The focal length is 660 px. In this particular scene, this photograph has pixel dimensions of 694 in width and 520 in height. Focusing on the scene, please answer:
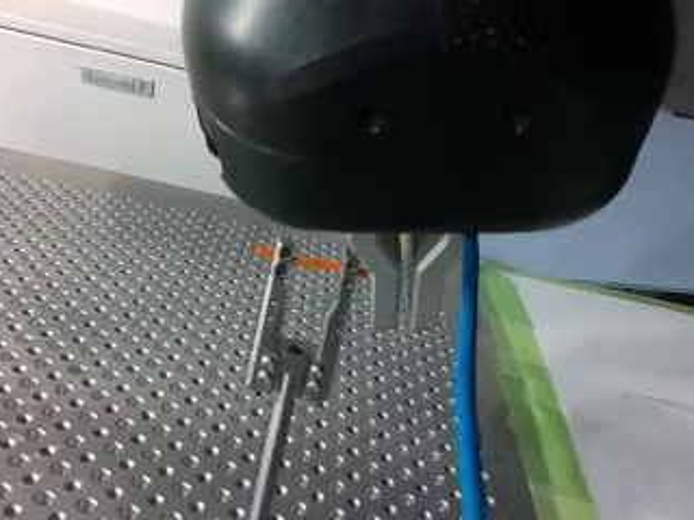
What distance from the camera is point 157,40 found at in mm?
1110

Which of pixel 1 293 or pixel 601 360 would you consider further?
pixel 601 360

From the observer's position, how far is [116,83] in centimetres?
111.2

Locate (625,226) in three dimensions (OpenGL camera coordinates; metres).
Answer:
(0.357, 0.043, -0.843)

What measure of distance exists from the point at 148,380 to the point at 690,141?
0.979m

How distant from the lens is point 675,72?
3.987ft

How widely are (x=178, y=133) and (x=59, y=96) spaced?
19.7 cm

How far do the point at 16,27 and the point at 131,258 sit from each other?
73.6 centimetres

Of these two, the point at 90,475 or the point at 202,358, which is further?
the point at 202,358

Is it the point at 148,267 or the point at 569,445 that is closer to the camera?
the point at 569,445

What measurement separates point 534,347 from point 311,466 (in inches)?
10.47

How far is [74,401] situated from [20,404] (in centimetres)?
2.7

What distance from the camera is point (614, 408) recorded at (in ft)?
1.682

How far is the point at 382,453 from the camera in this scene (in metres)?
0.392

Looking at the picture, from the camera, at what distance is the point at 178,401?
0.393m

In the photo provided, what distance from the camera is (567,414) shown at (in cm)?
48.2

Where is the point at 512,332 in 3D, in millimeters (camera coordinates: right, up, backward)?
(146, -64, -575)

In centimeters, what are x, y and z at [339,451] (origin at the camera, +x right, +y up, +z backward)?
(-0.4, -11.3, -38.4)

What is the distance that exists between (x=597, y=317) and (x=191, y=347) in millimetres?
416

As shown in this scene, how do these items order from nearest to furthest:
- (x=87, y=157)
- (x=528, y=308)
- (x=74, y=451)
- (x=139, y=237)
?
(x=74, y=451) < (x=139, y=237) < (x=528, y=308) < (x=87, y=157)

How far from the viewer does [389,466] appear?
1.255 feet

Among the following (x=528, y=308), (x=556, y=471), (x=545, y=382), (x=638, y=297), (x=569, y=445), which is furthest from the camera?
(x=638, y=297)

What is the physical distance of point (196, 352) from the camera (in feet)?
1.460
